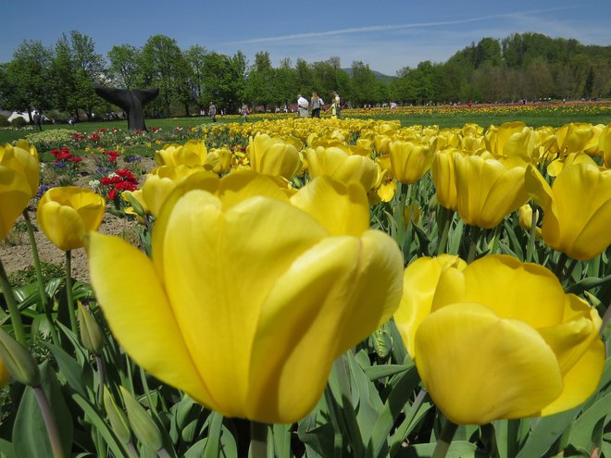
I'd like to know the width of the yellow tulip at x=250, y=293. 3.1 inches.
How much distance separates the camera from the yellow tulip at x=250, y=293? 6.4 inches.
